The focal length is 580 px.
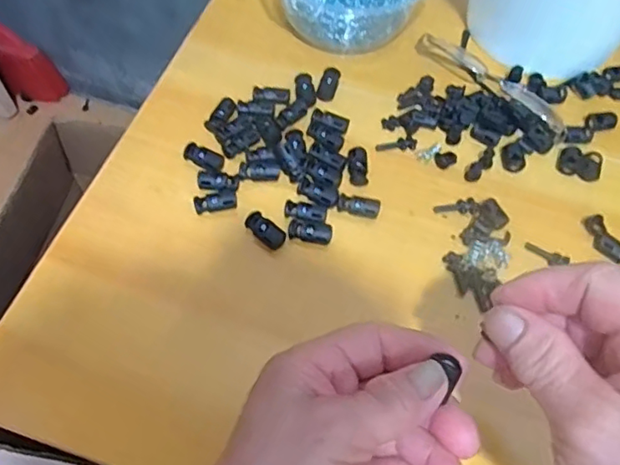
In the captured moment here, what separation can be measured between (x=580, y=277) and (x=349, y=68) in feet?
0.94

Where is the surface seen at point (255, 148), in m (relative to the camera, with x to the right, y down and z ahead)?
(-0.038, -0.058, 0.400)

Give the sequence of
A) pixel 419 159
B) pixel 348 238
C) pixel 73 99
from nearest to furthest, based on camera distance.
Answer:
pixel 348 238, pixel 419 159, pixel 73 99

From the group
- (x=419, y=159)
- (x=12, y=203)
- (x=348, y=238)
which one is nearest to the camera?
(x=348, y=238)

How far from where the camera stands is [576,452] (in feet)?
0.64

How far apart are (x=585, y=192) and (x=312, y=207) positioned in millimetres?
189

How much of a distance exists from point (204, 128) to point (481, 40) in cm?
23.6

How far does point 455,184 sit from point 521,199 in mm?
45

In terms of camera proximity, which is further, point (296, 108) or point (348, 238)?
point (296, 108)

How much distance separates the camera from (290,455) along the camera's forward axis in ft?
0.67

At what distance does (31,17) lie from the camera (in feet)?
3.43

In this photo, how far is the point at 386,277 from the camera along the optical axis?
35.9 cm

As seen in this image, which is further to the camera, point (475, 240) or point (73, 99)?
point (73, 99)

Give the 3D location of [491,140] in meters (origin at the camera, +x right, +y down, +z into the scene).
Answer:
(0.128, -0.065, 0.412)

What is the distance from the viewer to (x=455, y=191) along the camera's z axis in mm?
394

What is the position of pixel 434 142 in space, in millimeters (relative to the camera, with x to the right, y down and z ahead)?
(88, -64, 414)

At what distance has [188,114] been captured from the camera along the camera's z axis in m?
0.41

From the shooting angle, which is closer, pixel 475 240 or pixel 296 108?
pixel 475 240

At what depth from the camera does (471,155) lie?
0.41 meters

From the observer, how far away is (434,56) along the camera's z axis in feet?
1.51

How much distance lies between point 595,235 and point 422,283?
12.1cm

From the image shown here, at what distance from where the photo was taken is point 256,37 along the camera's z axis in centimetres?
46.7

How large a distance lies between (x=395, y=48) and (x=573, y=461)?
1.153ft
